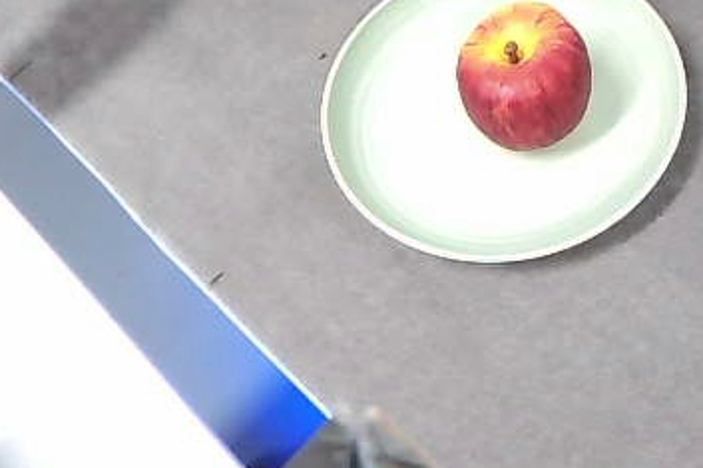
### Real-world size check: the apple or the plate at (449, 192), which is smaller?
the apple

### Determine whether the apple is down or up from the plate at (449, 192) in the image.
up

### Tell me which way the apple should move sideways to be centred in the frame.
left

